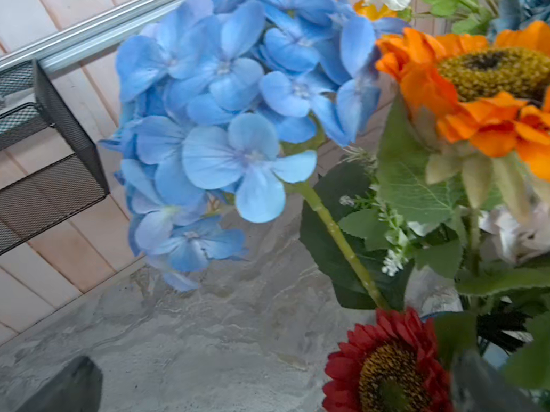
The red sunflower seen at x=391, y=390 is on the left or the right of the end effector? right
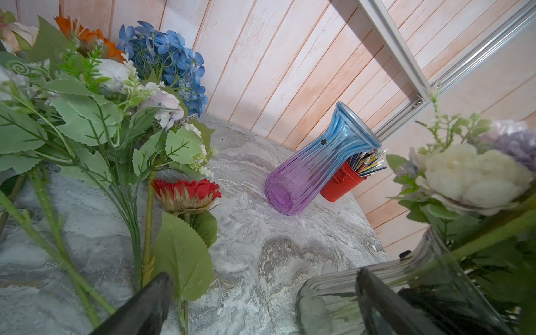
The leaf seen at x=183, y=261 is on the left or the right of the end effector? left
